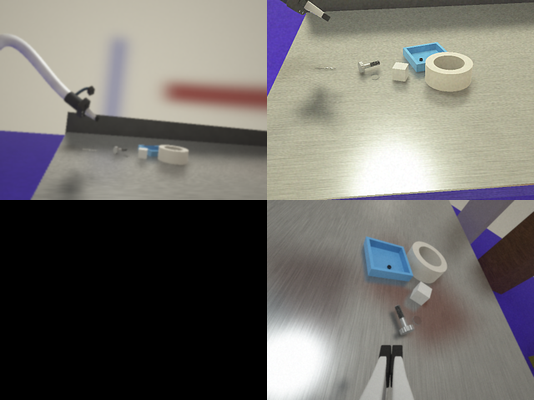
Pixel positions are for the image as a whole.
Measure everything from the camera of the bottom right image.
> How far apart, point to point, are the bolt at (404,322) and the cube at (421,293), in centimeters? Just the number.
8.5
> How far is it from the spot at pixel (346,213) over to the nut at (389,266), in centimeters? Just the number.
20.6
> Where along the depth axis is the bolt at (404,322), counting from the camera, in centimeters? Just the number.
27.0
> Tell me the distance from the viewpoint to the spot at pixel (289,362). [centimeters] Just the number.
18.0
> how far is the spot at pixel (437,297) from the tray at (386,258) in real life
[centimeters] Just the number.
17.2
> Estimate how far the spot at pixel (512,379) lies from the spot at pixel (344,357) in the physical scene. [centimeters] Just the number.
40.4
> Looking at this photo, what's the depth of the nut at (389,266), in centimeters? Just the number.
36.1
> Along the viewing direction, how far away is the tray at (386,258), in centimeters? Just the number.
37.5
